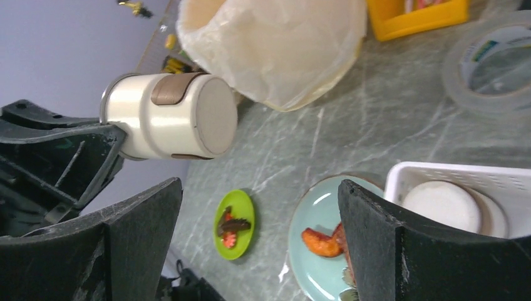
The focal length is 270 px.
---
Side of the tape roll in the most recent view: right.
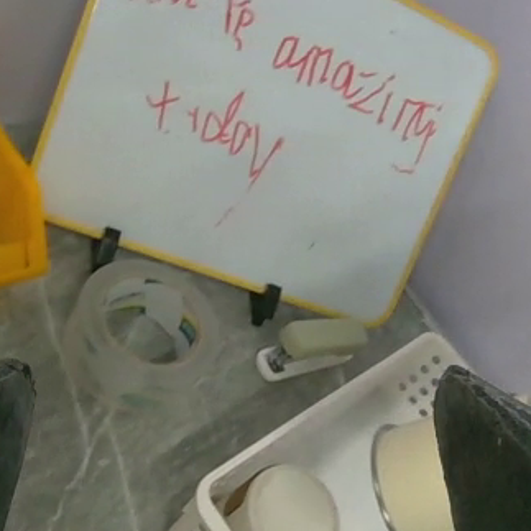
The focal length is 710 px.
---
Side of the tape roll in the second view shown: left.
